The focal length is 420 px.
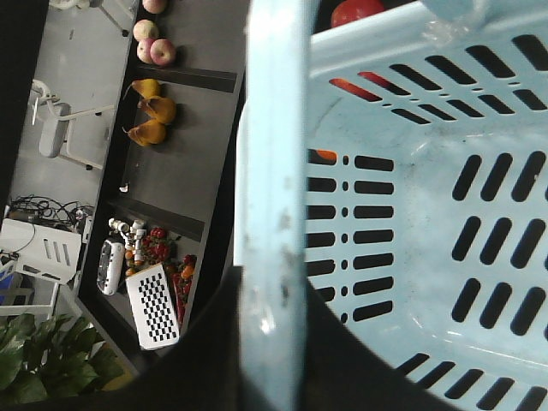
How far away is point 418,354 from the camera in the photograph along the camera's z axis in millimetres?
291

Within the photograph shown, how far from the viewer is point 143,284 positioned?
3.808 feet

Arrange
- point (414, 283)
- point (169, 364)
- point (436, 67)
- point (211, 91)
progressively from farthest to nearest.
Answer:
point (211, 91), point (414, 283), point (436, 67), point (169, 364)

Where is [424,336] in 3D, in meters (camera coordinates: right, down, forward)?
(0.113, 0.104, 0.303)

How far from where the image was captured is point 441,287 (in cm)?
30.2

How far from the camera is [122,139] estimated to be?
145.6 cm

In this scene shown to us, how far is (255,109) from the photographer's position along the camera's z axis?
9.0 cm

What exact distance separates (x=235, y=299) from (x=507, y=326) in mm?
252

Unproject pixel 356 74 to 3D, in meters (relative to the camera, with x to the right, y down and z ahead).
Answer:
(0.046, -0.058, 0.213)

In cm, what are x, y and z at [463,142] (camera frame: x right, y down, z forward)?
(13.7, -3.2, 29.3)

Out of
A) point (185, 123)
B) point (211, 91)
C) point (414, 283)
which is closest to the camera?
point (414, 283)

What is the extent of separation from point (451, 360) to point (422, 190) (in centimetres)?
11.6

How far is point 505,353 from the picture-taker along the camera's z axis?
0.27m

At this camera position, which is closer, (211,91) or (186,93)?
(211,91)

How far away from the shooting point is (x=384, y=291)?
306 millimetres

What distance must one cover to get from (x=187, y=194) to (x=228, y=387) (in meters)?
1.10

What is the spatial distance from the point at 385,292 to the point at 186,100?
3.380ft

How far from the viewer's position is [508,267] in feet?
0.90

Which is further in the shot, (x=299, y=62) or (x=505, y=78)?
(x=505, y=78)

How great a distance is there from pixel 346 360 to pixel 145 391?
0.111 feet

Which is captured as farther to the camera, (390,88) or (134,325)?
(134,325)

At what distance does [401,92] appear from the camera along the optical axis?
0.24 metres

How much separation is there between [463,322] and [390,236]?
7.4 centimetres
